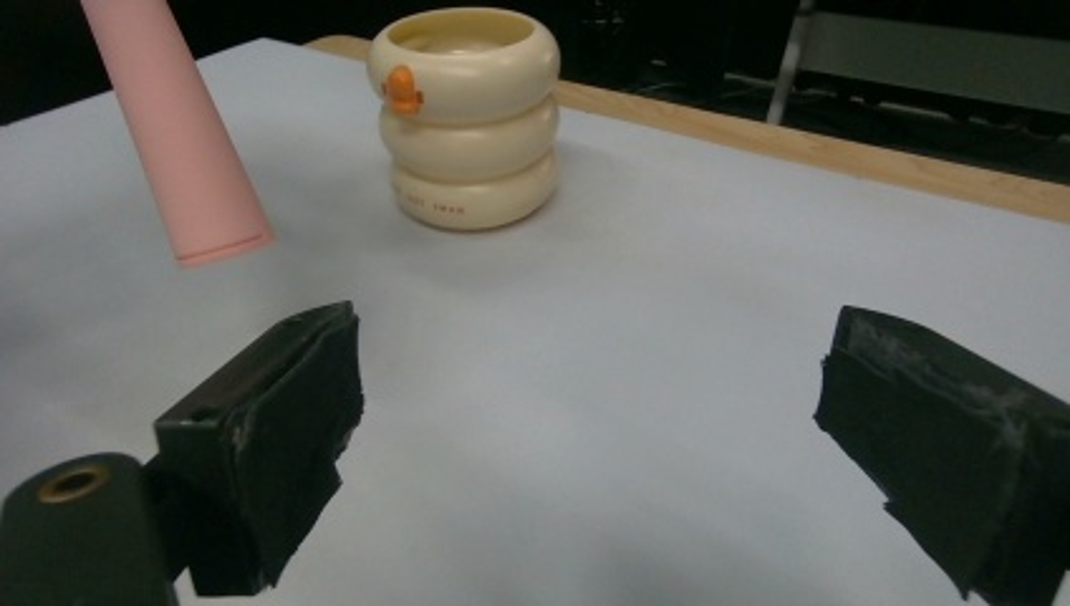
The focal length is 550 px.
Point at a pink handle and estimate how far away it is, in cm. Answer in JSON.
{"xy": [195, 170], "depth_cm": 16.2}
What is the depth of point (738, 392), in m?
0.232
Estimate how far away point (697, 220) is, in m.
0.325
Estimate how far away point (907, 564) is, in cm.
17.8
